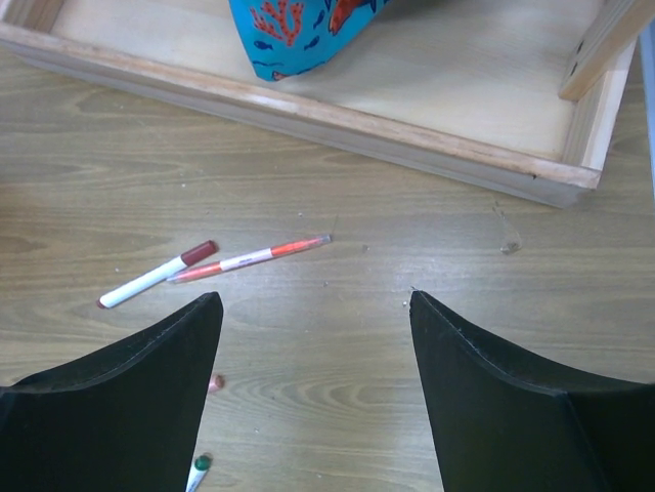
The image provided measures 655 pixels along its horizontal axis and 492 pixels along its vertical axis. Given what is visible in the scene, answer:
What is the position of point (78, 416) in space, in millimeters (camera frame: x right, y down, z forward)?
(-42, 28, 66)

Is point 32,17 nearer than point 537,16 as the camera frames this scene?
No

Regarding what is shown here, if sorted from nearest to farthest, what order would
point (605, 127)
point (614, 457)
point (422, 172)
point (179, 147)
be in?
point (614, 457) < point (605, 127) < point (422, 172) < point (179, 147)

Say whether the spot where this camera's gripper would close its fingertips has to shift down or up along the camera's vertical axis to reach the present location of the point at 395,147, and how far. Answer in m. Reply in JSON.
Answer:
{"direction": "up", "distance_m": 0.103}

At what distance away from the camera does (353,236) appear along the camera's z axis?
1.192 ft

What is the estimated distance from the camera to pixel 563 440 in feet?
0.181

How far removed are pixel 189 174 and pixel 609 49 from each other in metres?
0.362

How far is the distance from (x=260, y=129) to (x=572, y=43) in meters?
0.298

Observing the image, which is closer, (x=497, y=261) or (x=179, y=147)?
(x=497, y=261)

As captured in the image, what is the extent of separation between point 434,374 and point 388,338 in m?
0.233

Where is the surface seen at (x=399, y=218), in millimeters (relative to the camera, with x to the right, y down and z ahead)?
(62, -26, 361)

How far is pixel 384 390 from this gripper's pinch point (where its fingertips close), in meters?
0.222

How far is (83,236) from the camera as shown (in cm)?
39.6

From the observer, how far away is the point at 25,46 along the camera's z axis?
382 mm

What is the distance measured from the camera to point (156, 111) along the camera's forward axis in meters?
0.408

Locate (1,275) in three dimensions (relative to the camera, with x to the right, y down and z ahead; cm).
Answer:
(-33.1, 2.7, 40.0)

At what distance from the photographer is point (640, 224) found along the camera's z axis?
0.336 meters

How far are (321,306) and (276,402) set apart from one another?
9.1 centimetres

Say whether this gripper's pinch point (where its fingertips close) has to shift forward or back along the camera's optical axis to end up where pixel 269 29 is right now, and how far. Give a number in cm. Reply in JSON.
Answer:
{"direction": "forward", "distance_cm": 13.0}

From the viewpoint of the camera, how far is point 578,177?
29.5cm

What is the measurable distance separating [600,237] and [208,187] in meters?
0.354

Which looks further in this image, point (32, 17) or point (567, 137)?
point (32, 17)

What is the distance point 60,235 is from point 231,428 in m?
0.256

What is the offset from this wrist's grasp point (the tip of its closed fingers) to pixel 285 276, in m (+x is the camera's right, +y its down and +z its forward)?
(-0.035, 0.006, 0.216)

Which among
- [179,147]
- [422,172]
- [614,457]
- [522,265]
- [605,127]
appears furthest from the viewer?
[179,147]

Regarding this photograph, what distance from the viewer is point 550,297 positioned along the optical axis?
0.335 meters

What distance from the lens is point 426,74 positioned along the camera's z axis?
374 mm
